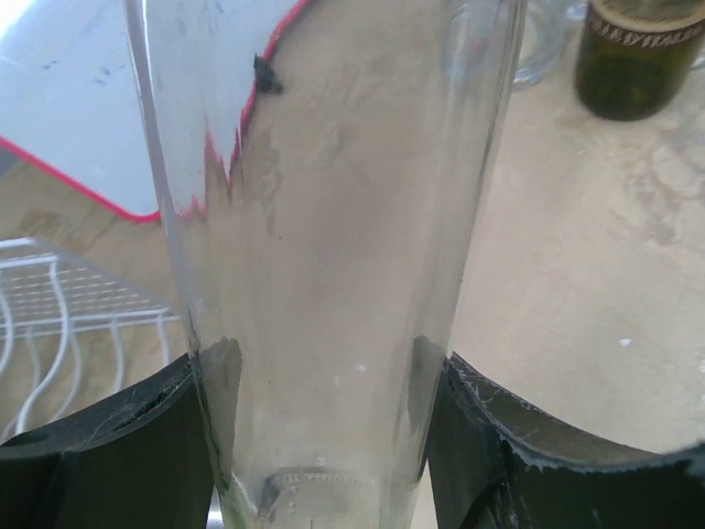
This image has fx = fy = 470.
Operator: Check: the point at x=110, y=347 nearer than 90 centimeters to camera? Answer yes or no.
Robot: yes
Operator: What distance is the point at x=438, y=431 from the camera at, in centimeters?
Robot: 10.6 centimeters
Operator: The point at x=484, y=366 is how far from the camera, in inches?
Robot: 12.2 inches
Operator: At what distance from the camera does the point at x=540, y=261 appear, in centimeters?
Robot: 32.7 centimeters
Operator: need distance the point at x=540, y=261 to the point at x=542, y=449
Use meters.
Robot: 0.282 meters
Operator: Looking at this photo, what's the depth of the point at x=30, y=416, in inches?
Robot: 14.5 inches
